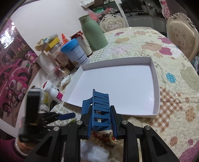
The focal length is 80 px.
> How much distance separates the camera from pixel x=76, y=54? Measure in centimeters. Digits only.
37.0
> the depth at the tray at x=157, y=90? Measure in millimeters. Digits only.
162
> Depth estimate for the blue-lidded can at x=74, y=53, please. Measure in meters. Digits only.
0.362
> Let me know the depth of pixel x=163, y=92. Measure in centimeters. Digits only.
16.8
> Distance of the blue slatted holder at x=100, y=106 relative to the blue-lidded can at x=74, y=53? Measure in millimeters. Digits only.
354
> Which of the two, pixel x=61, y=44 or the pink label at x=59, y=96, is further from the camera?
pixel x=61, y=44
